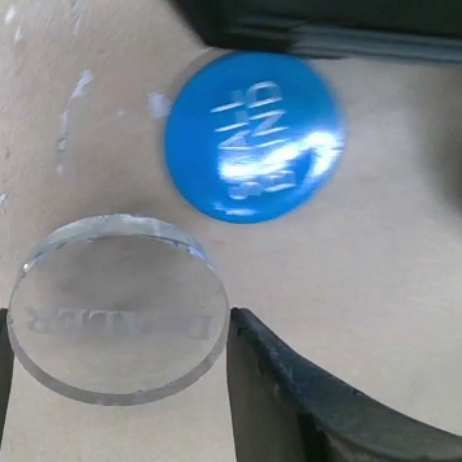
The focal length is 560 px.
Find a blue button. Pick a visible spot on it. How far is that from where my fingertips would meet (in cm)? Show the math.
Where the fingertips would meet: at (120, 321), depth ≈ 14.8 cm
Blue button: at (254, 135), depth ≈ 15.6 cm
Ahead = object depth − fingertip depth = 15.6 − 14.8 = 0.8 cm
Right of the fingertips ≈ 3.7 cm
Down from the fingertips ≈ -5.0 cm
Straight-line distance = √(ahead² + right² + down²) = √(0.8² + 3.7² + (-5.0)²) = 6.3 cm
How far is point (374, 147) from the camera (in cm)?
16.4
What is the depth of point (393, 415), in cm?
8.0
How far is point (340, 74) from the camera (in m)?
0.154
